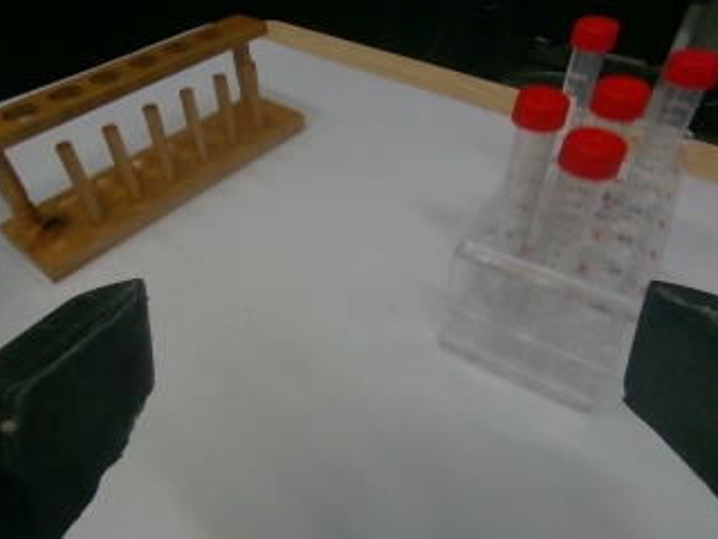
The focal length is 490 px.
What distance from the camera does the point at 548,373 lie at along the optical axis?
237 mm

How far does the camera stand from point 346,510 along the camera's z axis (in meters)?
0.207

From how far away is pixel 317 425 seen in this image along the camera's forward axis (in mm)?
235

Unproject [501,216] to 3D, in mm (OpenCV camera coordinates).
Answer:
(68, -25, 236)

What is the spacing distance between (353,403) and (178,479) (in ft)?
0.288

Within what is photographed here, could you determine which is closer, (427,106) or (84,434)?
(84,434)

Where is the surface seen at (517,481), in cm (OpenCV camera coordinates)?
(6.9, 9.3, 21.6)

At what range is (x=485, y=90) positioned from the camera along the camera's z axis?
1.726 feet

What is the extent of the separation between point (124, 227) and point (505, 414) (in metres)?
0.266

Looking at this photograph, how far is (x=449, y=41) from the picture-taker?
1549mm

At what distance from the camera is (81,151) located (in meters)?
0.416

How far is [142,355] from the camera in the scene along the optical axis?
7.9 cm

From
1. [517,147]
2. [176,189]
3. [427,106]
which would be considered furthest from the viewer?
[427,106]

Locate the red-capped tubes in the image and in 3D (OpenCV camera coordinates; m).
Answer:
(593, 187), at (0.084, -0.030, 0.179)

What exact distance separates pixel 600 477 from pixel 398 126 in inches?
12.45

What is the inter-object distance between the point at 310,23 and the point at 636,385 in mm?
1713

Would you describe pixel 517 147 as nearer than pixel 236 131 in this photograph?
Yes

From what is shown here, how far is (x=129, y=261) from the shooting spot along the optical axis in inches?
12.48
